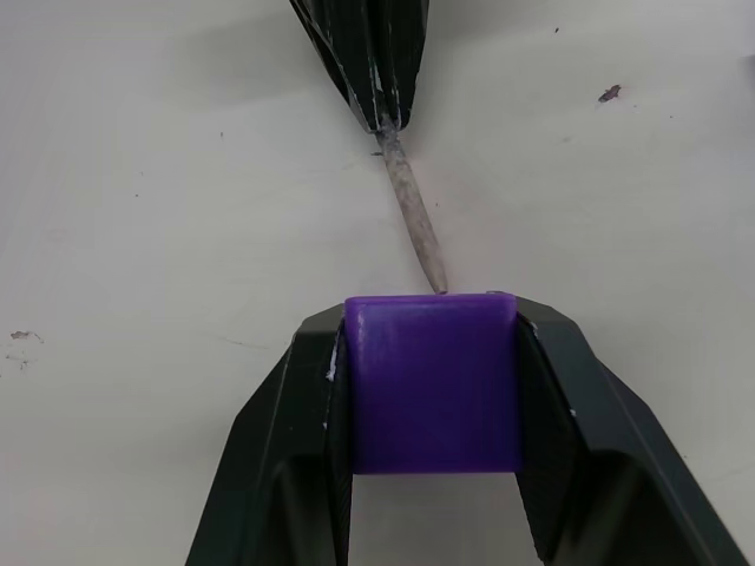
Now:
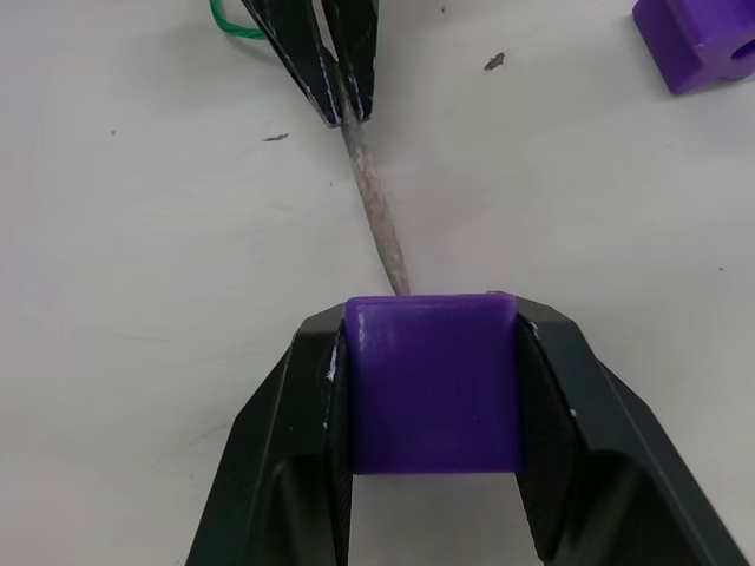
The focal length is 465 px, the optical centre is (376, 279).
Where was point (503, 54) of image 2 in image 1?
[618, 87]
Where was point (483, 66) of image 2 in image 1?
[597, 98]
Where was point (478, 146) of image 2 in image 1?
[591, 180]
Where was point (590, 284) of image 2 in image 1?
[704, 333]
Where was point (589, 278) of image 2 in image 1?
[703, 327]
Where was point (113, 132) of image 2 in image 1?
[224, 134]
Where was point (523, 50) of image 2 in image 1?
[640, 84]
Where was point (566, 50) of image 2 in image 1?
[686, 87]
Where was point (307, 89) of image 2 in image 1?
moved
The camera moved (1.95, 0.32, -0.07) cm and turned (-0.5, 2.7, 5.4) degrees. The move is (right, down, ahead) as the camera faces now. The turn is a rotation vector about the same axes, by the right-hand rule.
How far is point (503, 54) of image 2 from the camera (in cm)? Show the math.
In image 1: (618, 87)
Lens distortion: small
Without the rotation = (618, 87) rotated by (0.5, -2.7, -5.4) degrees = (573, 66)
Shift in x = 573 - 503 = 70 px
Pixels from centre = 573 - 376 = 197 px
Depth = (focal length * move right - pixels from centre * move ahead) / shift = (465 * 1.95 - 197 * (-0.07)) / 70 = (906.75 - (-13.79)) / 70 = 920.54 / 70 = 13.2 cm
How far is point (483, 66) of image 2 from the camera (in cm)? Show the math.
In image 1: (597, 98)
Lens distortion: small
Without the rotation = (597, 98) rotated by (0.5, -2.7, -5.4) degrees = (554, 78)
Shift in x = 554 - 483 = 71 px
Pixels from centre = 554 - 376 = 178 px
Depth = (focal length * move right - pixels from centre * move ahead) / shift = (465 * 1.95 - 178 * (-0.07)) / 71 = (906.75 - (-12.46)) / 71 = 919.21 / 71 = 12.9 cm
